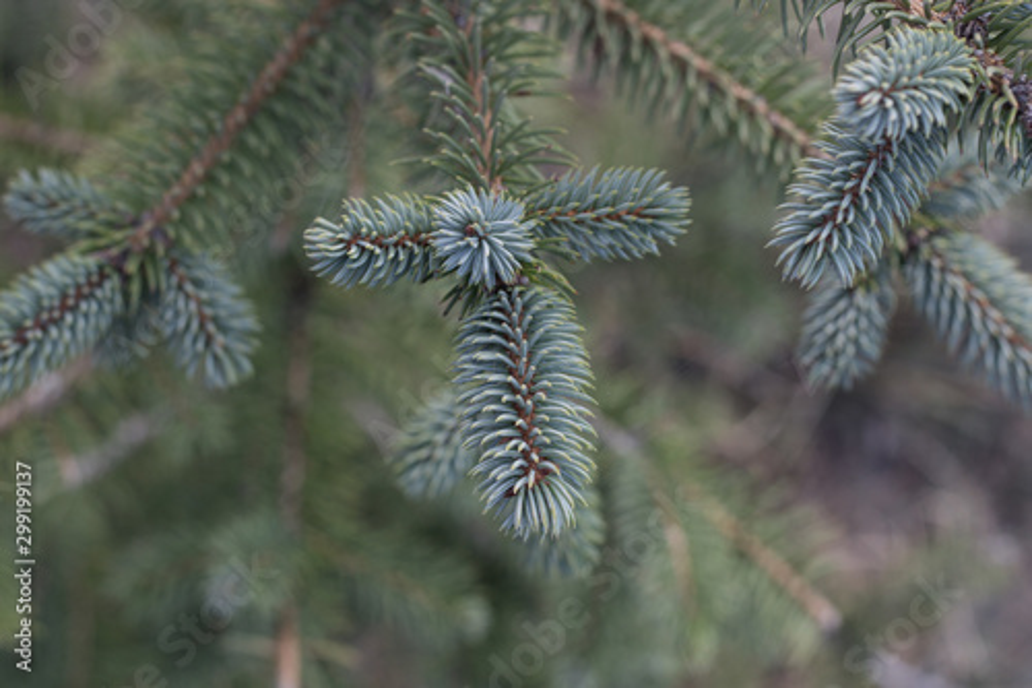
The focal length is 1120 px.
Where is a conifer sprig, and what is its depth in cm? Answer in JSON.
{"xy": [874, 155], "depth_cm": 30.4}
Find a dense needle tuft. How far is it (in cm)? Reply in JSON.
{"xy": [527, 408], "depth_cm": 29.8}
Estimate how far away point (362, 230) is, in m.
0.298
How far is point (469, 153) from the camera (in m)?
0.346
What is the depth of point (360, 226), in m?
0.300
